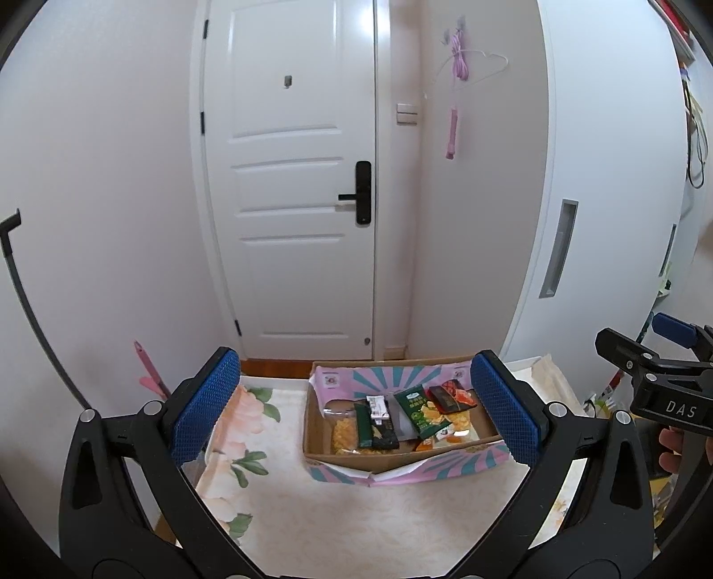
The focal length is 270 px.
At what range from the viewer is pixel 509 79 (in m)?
0.369

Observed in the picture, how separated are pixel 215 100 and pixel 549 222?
1.244 m

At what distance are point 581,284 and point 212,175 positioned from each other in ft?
4.421

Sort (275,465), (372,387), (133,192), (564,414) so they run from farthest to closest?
(133,192) > (372,387) > (275,465) > (564,414)

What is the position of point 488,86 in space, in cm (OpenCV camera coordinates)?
(29.1, -41.3, 45.0)

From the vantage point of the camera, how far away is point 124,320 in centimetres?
60.9

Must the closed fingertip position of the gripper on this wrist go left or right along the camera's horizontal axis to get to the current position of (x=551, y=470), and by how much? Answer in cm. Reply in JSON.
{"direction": "right", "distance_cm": 5.0}

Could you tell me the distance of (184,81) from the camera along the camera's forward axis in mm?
768

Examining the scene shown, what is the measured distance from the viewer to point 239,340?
1445mm

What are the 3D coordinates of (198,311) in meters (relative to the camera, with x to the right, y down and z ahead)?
(-0.714, 0.167, 1.095)

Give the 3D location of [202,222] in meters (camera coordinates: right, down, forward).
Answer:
(-0.711, -0.241, 1.110)

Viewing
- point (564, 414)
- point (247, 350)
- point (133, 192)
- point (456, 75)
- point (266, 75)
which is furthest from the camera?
point (247, 350)

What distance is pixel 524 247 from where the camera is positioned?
43.1cm

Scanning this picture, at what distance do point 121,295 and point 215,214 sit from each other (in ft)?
2.029

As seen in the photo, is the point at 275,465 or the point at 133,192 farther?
the point at 133,192

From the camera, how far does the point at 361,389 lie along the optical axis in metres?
0.450

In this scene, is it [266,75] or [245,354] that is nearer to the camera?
[266,75]

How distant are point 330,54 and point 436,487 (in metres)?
1.342

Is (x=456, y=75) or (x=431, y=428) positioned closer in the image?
(x=431, y=428)

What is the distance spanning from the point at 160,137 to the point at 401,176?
99.1cm

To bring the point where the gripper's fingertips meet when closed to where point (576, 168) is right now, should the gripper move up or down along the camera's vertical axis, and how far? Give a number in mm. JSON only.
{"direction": "up", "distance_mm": 220}

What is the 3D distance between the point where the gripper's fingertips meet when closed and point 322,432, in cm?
33.9

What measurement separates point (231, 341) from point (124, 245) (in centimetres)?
91.9

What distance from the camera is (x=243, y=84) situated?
87.4 cm

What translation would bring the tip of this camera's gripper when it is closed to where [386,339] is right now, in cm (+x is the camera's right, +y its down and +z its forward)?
(16.7, 32.8, 136.9)

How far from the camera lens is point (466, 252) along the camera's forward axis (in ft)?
2.292

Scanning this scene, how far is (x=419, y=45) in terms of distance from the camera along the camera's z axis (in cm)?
83.2
